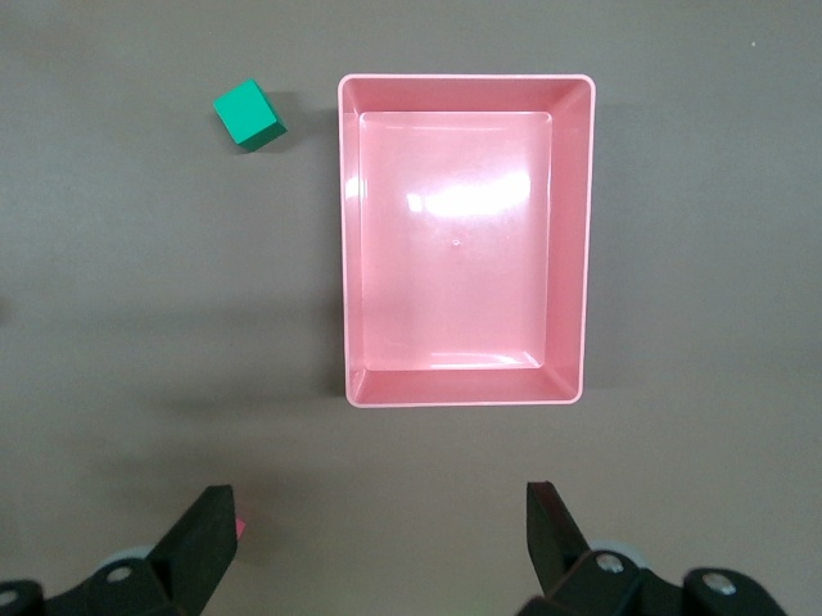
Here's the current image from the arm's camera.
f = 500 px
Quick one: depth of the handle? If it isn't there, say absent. absent
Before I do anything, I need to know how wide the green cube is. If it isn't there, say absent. 2.1 inches
